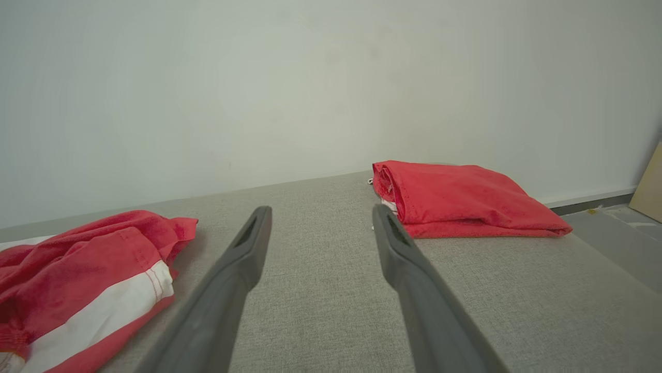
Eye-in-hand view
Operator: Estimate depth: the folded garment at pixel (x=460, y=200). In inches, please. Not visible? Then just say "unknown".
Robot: The camera is 11.8 in from the folded garment at pixel (x=460, y=200).
